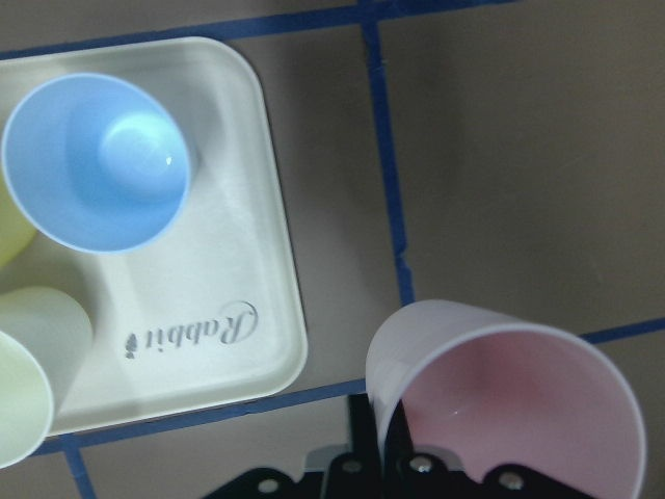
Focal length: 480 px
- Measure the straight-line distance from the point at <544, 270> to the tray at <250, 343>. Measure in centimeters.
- roughly 20.6 cm
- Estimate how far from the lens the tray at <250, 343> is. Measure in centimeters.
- It's about 31.7 cm away.
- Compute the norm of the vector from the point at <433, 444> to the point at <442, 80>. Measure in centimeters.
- It's about 20.8 cm.
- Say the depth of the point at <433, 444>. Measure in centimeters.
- The camera is 21.7 cm from the point at <433, 444>.
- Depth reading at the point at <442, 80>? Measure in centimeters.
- Its depth is about 29.5 cm.
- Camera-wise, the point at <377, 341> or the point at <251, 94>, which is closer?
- The point at <377, 341>, by the look of it.
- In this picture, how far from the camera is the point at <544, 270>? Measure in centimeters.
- 33.3 cm or so.
